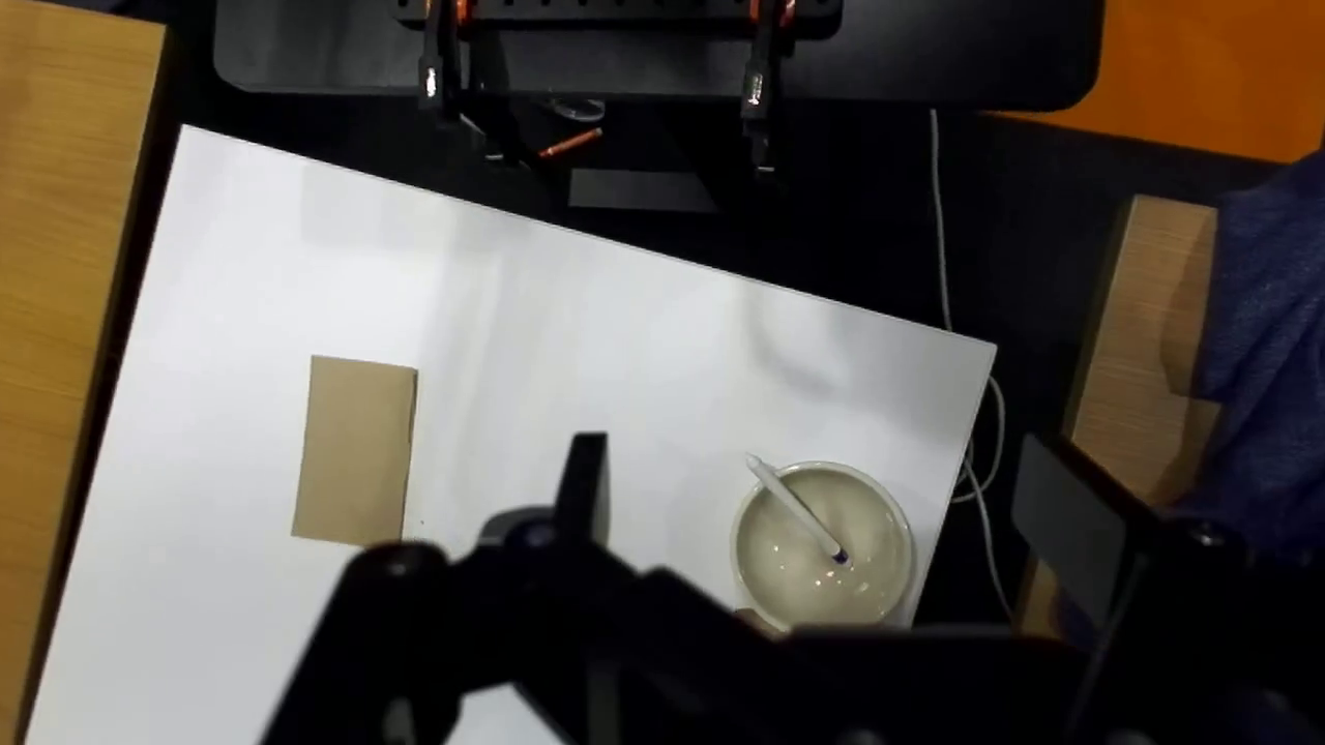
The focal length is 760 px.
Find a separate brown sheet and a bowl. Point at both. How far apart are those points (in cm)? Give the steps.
Separate brown sheet: at (360, 391), depth ≈ 66.3 cm
Bowl: at (802, 591), depth ≈ 60.0 cm
Gap in the image plane ≈ 40.6 cm
Depth gap = 66.3 − 60.0 = 6.3 cm
Distance = √(gap in the image plane² + depth gap²) = √(40.6² + 6.3²) = 41.1 cm
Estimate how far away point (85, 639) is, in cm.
71.2
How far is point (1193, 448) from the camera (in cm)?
58.4
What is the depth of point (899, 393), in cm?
60.4
